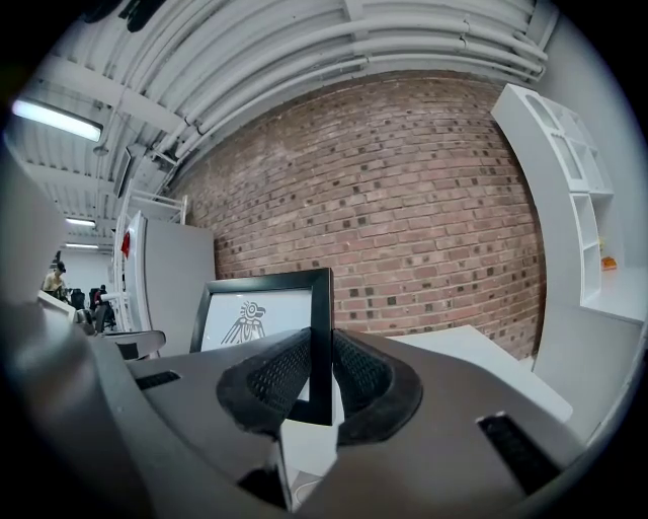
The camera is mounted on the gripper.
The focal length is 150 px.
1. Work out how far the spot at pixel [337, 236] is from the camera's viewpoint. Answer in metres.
The spot at pixel [337, 236] sits 0.781 m from the camera.
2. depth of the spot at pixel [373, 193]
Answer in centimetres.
The z-distance from the camera to the spot at pixel [373, 193] is 72.9 cm.
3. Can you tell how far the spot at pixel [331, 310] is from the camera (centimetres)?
From where the picture was taken, the spot at pixel [331, 310] is about 11.3 cm away.
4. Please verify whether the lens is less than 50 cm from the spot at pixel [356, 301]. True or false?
False
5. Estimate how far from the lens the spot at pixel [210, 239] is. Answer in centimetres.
The spot at pixel [210, 239] has a depth from the camera of 96.9 cm.
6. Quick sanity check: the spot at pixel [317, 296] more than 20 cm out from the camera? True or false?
False
